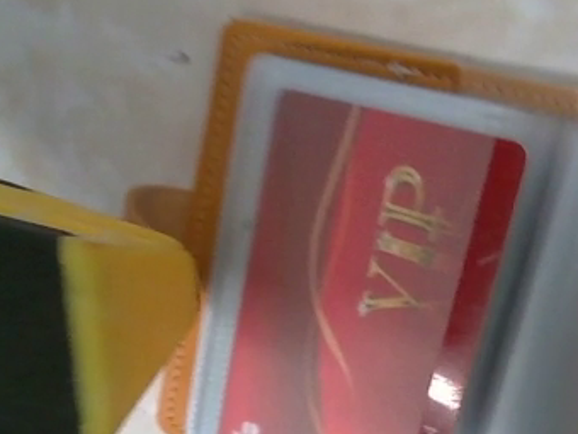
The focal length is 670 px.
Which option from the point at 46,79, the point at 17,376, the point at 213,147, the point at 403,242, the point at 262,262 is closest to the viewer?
the point at 17,376

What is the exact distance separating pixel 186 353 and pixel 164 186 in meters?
0.043

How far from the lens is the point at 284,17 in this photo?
15.3 cm

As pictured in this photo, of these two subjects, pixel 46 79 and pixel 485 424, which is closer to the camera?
pixel 485 424

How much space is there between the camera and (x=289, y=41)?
15.2 cm

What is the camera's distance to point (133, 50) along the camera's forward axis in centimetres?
18.0

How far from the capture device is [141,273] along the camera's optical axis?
0.376ft

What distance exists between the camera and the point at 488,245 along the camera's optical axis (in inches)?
4.40

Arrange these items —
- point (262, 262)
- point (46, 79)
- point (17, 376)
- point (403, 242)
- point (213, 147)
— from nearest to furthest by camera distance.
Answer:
1. point (17, 376)
2. point (403, 242)
3. point (262, 262)
4. point (213, 147)
5. point (46, 79)

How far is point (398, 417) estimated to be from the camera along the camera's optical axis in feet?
0.403

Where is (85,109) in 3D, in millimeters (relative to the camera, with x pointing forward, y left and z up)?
(192, 54, 28)

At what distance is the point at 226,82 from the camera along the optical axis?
6.37 inches

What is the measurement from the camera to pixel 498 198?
4.35 inches

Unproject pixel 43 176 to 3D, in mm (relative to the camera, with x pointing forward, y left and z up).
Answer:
(204, 70, 11)

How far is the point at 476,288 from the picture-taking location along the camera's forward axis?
0.113 meters

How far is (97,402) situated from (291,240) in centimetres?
5.0

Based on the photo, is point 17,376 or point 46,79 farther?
point 46,79

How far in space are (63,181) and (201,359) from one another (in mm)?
73

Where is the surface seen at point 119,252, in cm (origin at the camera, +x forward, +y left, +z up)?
(10.8, 2.6, -0.6)

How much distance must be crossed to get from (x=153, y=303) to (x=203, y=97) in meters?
0.066

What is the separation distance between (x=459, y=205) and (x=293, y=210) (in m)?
0.037

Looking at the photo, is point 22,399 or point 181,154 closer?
point 22,399

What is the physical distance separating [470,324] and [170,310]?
5.4 cm
